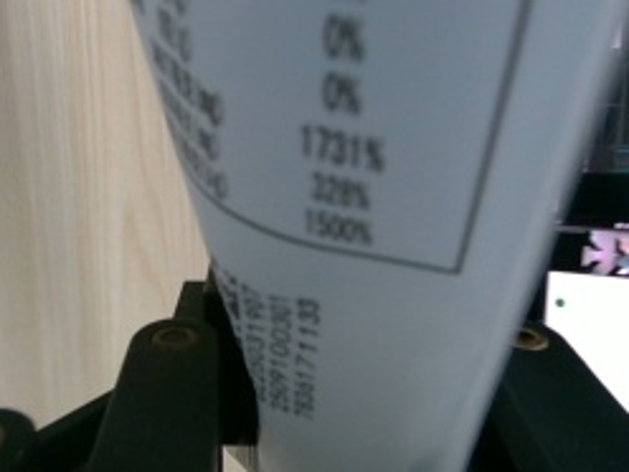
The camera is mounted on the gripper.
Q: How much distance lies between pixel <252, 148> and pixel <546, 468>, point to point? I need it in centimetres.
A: approximately 4.4 centimetres
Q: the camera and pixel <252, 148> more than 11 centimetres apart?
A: no
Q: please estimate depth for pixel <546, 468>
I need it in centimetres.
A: approximately 5.9 centimetres
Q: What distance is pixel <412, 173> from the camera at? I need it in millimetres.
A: approximately 45 millimetres
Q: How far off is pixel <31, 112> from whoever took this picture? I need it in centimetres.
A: approximately 18.2 centimetres
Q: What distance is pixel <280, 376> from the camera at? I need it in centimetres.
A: approximately 6.7 centimetres
